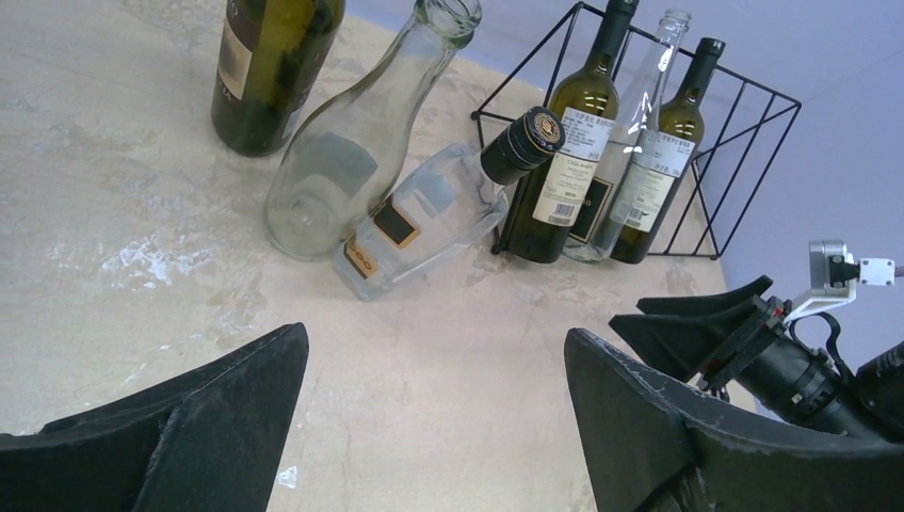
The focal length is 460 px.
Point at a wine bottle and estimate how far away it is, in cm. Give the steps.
Position in the image: (660, 176)
Edges: (614, 259), (721, 41)
Size in pixels = sqrt((721 - 614)^2 + (259 - 41)^2) = 243 px
Physical size ≈ 29.2 cm
Depth = focal length * physical size / size in pixels = 460 * 29.2 / 243 = 55.3 cm
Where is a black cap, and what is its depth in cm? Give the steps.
Position in the image: (529, 143)
Edges: (487, 173), (559, 119)
Size in pixels = sqrt((559 - 487)^2 + (173 - 119)^2) = 90 px
Physical size ≈ 5.3 cm
Depth = focal length * physical size / size in pixels = 460 * 5.3 / 90 = 27.1 cm
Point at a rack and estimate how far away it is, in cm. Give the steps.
Position in the image: (786, 106)
Edges: (698, 256), (760, 83)
Size in pixels = sqrt((760 - 698)^2 + (256 - 83)^2) = 184 px
Physical size ≈ 31.6 cm
Depth = focal length * physical size / size in pixels = 460 * 31.6 / 184 = 79.0 cm
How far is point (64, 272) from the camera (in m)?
0.346
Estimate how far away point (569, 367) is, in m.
0.141
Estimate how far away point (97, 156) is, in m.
0.381
